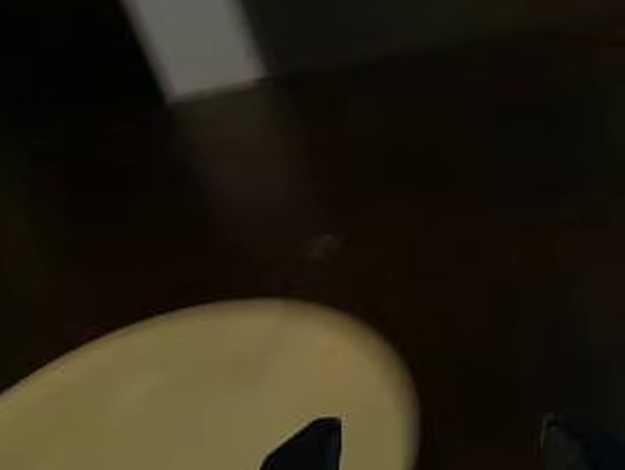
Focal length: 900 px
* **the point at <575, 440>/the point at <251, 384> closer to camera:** point at <575, 440>
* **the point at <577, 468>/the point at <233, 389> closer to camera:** point at <577, 468>
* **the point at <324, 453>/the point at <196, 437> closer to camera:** point at <324, 453>
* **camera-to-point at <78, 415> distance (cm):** 35.6
